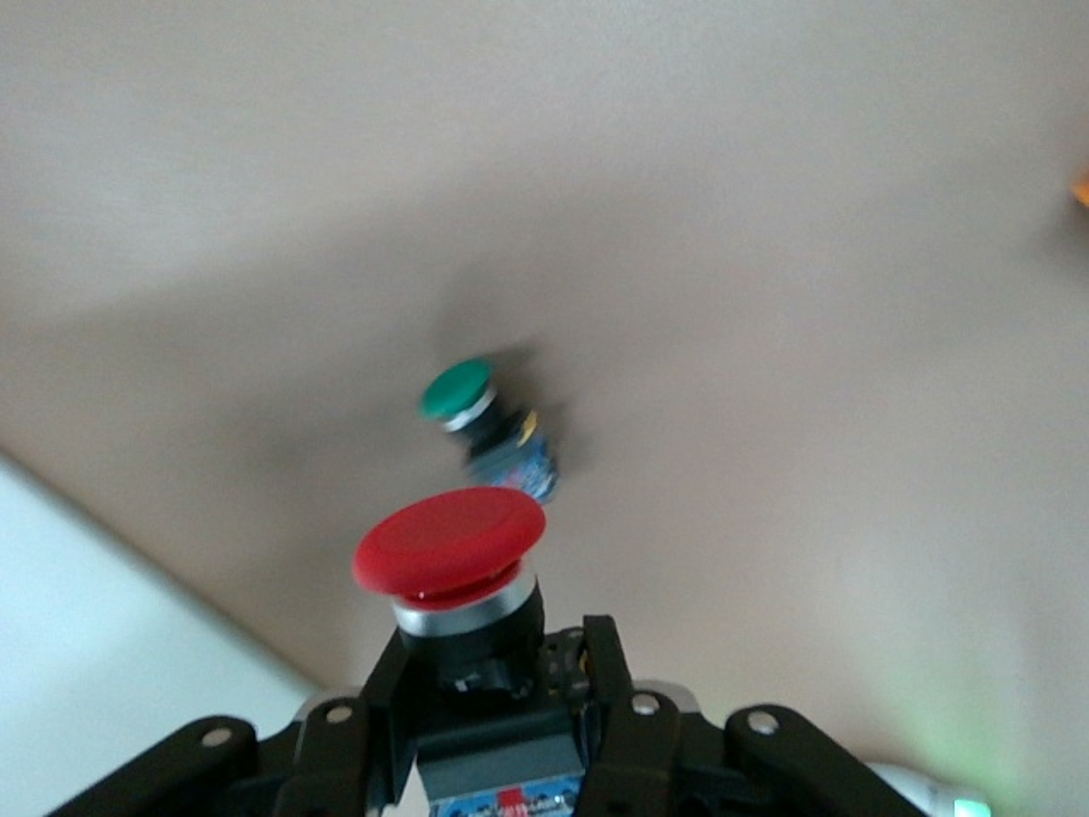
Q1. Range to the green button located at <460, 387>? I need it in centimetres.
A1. 32.3

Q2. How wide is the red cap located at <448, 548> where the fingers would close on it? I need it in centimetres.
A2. 3.8

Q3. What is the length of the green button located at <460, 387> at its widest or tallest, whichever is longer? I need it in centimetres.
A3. 3.9

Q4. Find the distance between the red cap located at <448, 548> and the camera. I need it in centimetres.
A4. 12.3

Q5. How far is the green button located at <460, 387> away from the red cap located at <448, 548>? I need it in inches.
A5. 8.1

